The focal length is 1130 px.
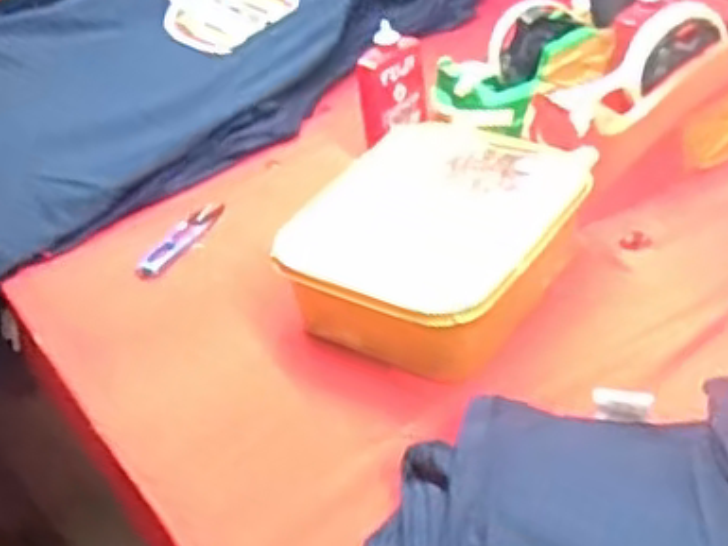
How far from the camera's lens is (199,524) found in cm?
66.8

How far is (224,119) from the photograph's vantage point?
3.455 ft

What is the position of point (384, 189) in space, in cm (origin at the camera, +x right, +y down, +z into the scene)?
(1.4, -5.9, 80.9)

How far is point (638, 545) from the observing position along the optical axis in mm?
588

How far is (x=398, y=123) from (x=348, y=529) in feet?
1.30

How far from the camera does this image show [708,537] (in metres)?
0.58

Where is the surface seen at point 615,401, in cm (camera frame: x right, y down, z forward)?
(14.7, 7.6, 67.6)

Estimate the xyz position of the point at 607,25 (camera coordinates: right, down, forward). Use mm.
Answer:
(202, -206, 967)

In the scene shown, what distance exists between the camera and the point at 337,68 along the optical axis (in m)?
1.08

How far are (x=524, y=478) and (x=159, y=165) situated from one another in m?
0.51

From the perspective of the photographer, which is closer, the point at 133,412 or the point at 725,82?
the point at 133,412

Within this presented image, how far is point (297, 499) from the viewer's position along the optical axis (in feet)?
2.23

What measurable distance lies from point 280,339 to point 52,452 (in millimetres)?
1127

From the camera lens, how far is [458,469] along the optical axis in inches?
25.15

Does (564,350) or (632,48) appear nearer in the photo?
(564,350)

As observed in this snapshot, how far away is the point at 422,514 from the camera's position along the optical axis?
628 mm

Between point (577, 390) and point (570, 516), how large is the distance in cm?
13.3

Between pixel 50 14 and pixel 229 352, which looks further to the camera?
pixel 50 14

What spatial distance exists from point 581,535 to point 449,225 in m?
0.26

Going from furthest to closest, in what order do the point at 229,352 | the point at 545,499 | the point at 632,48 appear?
the point at 632,48
the point at 229,352
the point at 545,499

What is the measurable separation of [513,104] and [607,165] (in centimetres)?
13.7

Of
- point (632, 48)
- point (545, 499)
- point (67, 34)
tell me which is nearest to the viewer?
point (545, 499)

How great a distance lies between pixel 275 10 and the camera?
125.4cm
